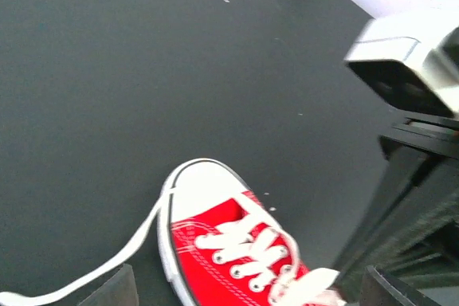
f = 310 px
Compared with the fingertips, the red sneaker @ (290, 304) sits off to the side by 2.1 centimetres right.
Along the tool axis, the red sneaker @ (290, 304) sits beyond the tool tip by 4.1 centimetres.
